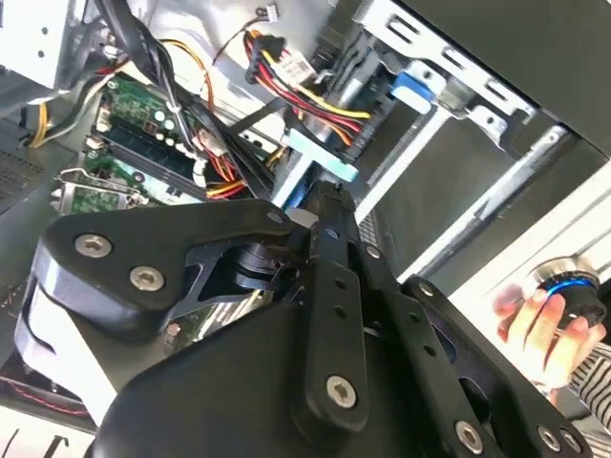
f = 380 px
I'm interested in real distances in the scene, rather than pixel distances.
the spot at pixel (356, 155) distance from the spot at pixel (391, 250): 12.1 centimetres
the spot at pixel (391, 250) distance to camera: 27.8 centimetres
the spot at pixel (492, 162) range from camera: 20.8 centimetres
depth difference (the spot at pixel (352, 212) farther than the spot at pixel (228, 227)): 4.8 centimetres
range to the spot at pixel (102, 352): 6.5 centimetres
depth to the spot at pixel (356, 155): 17.6 centimetres
